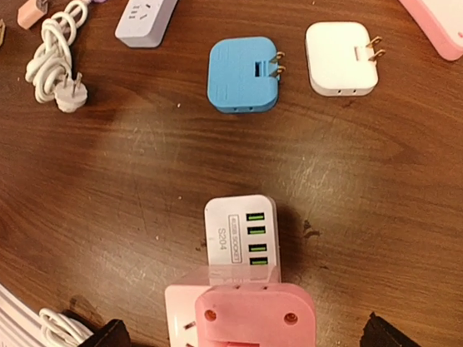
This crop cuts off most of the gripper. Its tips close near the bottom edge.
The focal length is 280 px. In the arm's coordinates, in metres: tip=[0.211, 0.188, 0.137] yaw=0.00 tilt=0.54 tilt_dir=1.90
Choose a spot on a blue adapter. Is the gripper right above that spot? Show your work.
Blue adapter: pixel (246, 70)
Going straight down, the gripper lands at: (254, 321)
Error right in the picture ≈ -0.017 m
Error up in the picture ≈ 0.161 m
Picture right, in the arm's axes = (cos(yaw), sin(yaw)) = (cos(0.00), sin(0.00)) = (1.000, 0.000)
Picture up, in the arm's axes = (-sin(yaw), cos(yaw)) = (0.000, 1.000)
Move = error right × picture right + error up × picture up = -0.017 × (1.000, 0.000) + 0.161 × (0.000, 1.000) = (-0.017, 0.161) m
New position = tip + move = (0.211, 0.188) + (-0.017, 0.161) = (0.194, 0.349) m
Distance to move = √((-0.017)² + 0.161²) = 0.162 m
Lined up (within 0.02 m)? 0.162 ≥ 0.02, so no
